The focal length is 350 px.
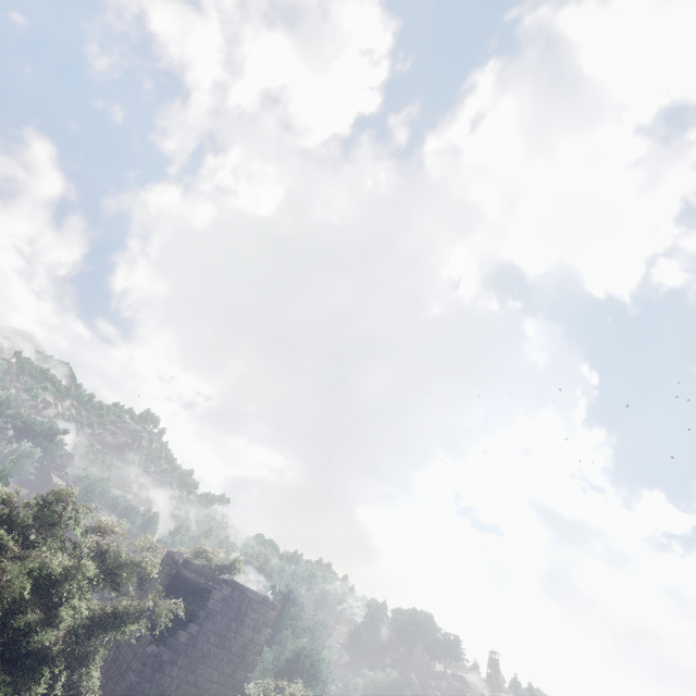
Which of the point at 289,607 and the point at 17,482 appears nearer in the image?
the point at 289,607

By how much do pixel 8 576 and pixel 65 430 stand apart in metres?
89.2

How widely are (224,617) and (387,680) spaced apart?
7659cm

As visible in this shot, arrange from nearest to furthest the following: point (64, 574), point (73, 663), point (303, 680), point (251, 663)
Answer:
point (64, 574)
point (73, 663)
point (251, 663)
point (303, 680)

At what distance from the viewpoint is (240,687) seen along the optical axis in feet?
61.3

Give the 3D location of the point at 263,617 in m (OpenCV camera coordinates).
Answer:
(-4.96, 15.84, 20.48)

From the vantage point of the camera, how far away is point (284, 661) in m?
29.6

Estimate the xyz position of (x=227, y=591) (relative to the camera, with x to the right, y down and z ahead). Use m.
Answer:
(-6.77, 13.70, 19.61)

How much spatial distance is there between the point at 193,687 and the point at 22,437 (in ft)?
261

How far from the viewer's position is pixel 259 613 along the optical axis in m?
20.4

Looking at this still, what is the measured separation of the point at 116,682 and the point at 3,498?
1368 cm

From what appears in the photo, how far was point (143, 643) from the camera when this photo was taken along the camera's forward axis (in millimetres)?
17562

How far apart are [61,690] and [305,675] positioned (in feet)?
84.3

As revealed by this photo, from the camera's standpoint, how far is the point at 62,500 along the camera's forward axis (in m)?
12.0

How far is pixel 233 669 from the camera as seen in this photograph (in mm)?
18719

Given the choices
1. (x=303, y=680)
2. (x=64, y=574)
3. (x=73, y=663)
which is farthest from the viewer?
(x=303, y=680)

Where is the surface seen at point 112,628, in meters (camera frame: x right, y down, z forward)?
(-7.57, 9.00, 11.19)

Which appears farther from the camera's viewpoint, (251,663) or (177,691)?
(251,663)

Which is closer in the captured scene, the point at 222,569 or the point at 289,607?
the point at 222,569

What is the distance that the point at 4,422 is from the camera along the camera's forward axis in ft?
228

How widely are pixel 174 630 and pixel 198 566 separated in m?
3.46

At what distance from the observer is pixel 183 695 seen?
671 inches

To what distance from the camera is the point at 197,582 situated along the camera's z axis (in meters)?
19.4
